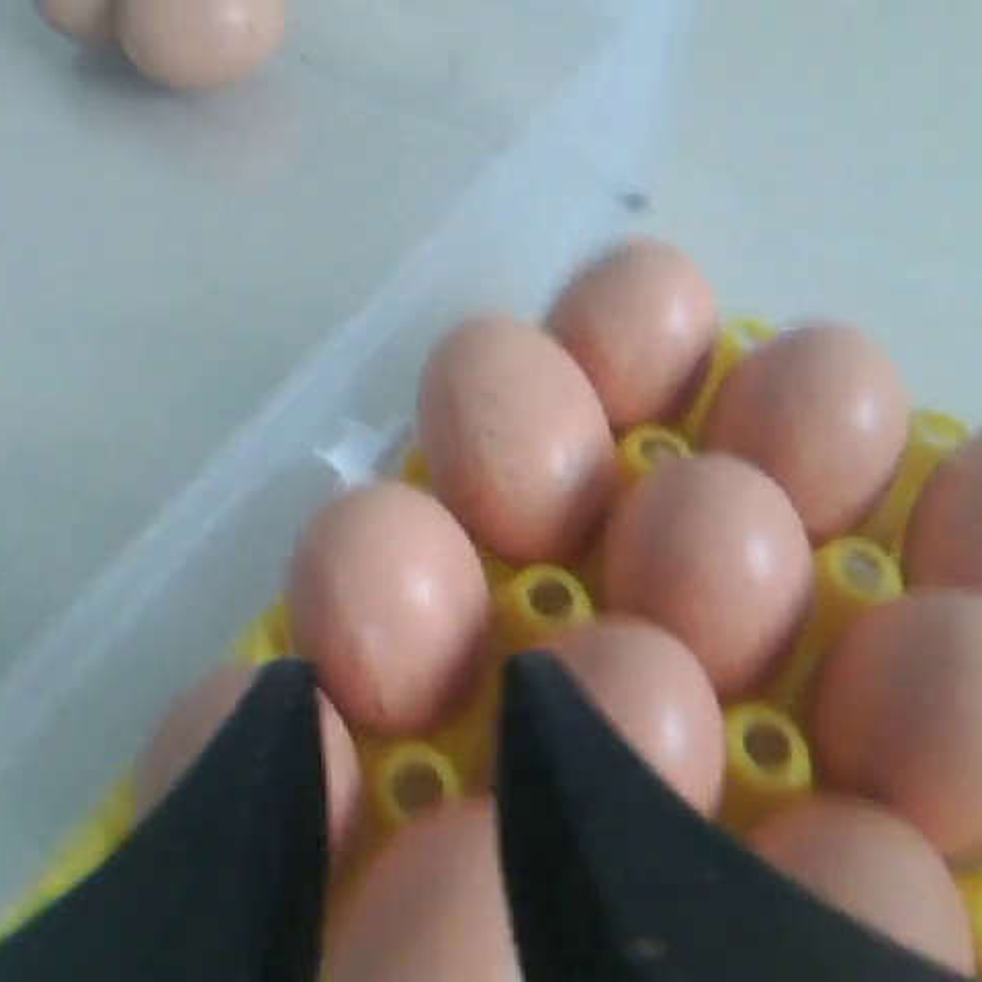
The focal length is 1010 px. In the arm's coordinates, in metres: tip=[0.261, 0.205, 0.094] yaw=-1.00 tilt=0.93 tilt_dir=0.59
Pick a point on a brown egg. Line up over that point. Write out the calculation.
Brown egg: pixel (430, 901)
Going straight down, the gripper lands at: (401, 833)
Gap right in the image: about 0.005 m
Gap up in the image: about -0.011 m
Image right, in the arm's axes = (cos(yaw), sin(yaw)) = (cos(-1.00), sin(-1.00)) = (0.540, -0.841)
Image up, in the arm's axes = (-sin(yaw), cos(yaw)) = (0.841, 0.540)
Move = gap right * image right + gap up * image up = 0.005 * (0.540, -0.841) + (-0.011) * (0.841, 0.540) = (-0.007, -0.010) m
New position = tip + move = (0.261, 0.205) + (-0.007, -0.010) = (0.254, 0.195) m
Distance to move = sqrt((-0.007)^2 + (-0.010)^2) = 0.012 m
Lined up to begin with (within 0.02 m)? 0.012 < 0.02, so yes
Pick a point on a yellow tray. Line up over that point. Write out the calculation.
Yellow tray: pixel (541, 600)
Going straight down, the gripper lands at: (401, 833)
Gap right in the image: about 0.030 m
Gap up in the image: about 0.052 m
Image right, in the arm's axes = (cos(yaw), sin(yaw)) = (cos(-1.00), sin(-1.00)) = (0.540, -0.841)
Image up, in the arm's axes = (-sin(yaw), cos(yaw)) = (0.841, 0.540)
Move = gap right * image right + gap up * image up = 0.030 * (0.540, -0.841) + 0.052 * (0.841, 0.540) = (0.060, 0.003) m
New position = tip + move = (0.261, 0.205) + (0.060, 0.003) = (0.321, 0.208) m
Distance to move = sqrt(0.060^2 + 0.003^2) = 0.060 m
Lined up to begin with (within 0.02 m)? 0.060 >= 0.02, so no
